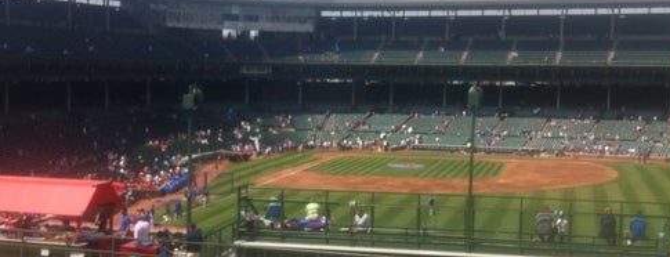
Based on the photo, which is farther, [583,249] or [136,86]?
[136,86]

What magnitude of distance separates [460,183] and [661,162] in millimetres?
18980

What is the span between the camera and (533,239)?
19.2 metres

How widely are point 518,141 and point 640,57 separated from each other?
14.6m

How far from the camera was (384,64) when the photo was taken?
242 ft

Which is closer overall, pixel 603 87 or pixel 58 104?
pixel 58 104

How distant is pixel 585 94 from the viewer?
234 feet

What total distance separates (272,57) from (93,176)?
1530 inches

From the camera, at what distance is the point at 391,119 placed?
71.4 meters

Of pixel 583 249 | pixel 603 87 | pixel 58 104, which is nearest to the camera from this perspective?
pixel 583 249

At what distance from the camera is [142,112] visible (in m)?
66.0

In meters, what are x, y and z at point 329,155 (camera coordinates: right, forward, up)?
(-0.39, 58.88, -1.96)

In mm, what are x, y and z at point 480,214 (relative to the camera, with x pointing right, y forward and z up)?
(5599, 30947, -3333)

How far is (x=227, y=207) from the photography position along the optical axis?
1373 inches

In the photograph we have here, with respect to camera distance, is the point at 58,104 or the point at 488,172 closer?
the point at 488,172

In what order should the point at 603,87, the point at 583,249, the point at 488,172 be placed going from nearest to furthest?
the point at 583,249
the point at 488,172
the point at 603,87

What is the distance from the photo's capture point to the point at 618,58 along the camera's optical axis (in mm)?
68649

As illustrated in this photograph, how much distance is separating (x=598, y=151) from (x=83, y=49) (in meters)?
39.8

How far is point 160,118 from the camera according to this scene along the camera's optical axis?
6513 cm

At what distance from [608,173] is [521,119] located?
21.1 metres

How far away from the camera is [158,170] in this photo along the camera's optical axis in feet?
149

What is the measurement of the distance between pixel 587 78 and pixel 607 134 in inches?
330

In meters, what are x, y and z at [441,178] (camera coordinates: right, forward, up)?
(6.00, 45.32, -2.84)
